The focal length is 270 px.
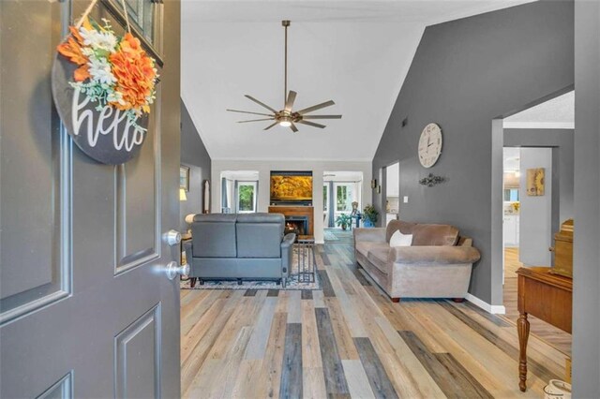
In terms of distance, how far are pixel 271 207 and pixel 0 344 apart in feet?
24.5

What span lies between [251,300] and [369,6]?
3.47 metres

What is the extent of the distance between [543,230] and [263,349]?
529 cm

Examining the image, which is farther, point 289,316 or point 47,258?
point 289,316

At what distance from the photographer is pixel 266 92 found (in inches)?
222

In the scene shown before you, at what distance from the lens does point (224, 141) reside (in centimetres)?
720

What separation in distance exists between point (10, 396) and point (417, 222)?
474 centimetres

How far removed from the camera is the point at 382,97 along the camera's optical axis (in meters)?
5.69

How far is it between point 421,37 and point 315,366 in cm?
495

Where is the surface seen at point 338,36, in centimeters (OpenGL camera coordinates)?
(63, 265, -435)

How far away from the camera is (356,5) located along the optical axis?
2.68 m

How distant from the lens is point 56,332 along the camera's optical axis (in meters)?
0.53

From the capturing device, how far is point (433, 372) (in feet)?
6.18

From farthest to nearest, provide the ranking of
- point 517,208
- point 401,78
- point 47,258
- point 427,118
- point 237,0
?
point 517,208
point 401,78
point 427,118
point 237,0
point 47,258

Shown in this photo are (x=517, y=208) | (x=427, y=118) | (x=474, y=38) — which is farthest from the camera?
(x=517, y=208)

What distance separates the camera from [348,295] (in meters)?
3.35

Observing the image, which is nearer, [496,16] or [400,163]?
[496,16]

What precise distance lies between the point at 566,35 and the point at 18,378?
345cm

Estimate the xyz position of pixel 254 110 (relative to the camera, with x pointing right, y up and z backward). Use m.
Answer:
(-1.04, 2.04, -6.09)

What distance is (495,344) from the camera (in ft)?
7.41

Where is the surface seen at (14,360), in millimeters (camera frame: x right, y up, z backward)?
(-479, -270, -447)

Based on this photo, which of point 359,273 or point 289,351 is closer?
point 289,351

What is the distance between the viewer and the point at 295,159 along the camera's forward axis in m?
7.88
